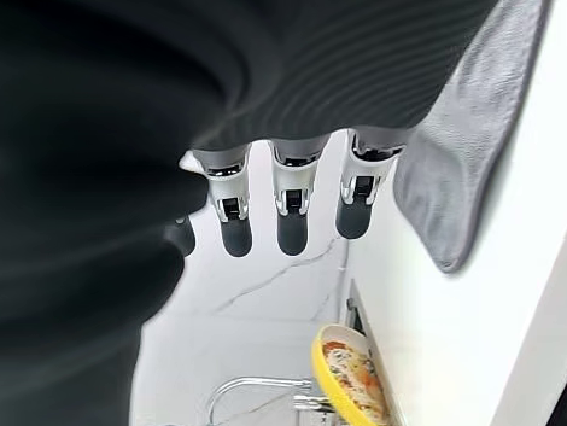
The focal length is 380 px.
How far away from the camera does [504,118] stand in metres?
0.334

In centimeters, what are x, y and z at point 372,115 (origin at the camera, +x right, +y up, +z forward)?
(2.1, 2.3, 9.3)

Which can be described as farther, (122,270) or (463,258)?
(463,258)

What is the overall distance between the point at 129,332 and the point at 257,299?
100.5 cm

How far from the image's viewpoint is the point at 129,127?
5.3cm

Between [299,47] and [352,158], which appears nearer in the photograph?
[299,47]

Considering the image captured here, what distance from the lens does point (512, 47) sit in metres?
0.341

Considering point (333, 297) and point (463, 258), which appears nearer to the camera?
point (463, 258)

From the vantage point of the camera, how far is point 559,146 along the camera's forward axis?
0.277m

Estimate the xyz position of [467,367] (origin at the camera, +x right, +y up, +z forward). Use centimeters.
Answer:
(16.2, -13.7, 34.3)

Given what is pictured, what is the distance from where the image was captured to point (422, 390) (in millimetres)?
412

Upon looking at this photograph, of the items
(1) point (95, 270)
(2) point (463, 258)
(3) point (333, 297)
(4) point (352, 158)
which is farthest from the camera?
(3) point (333, 297)

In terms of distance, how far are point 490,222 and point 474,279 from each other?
53 millimetres

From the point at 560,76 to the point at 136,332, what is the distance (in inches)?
12.96

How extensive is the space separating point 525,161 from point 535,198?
0.109 feet

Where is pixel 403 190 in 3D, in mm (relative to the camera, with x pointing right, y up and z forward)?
(159, 29, 525)

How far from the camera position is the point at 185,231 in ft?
0.564

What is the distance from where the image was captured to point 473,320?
1.137ft

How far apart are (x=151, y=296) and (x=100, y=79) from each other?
0.037 meters

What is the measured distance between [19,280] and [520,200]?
33.7cm

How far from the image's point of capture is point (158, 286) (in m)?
0.067

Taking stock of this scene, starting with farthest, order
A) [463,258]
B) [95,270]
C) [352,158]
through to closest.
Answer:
[463,258] > [352,158] > [95,270]

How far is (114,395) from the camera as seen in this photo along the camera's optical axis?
67 millimetres
